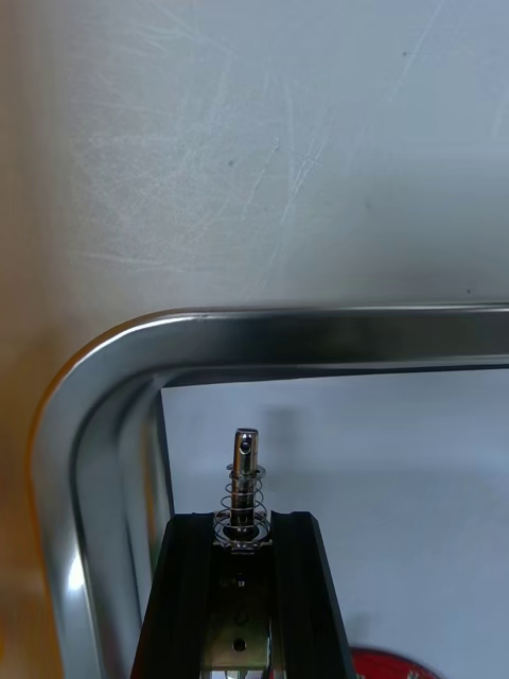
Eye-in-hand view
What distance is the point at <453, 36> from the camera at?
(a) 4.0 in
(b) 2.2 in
a
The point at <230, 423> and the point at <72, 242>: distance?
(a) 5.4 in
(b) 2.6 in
b
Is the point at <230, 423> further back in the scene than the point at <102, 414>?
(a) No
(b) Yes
b
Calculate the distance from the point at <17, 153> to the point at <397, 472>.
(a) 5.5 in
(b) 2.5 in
a
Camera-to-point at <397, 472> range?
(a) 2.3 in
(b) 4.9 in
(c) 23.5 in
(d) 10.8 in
b
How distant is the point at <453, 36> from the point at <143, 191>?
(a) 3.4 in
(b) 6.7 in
a
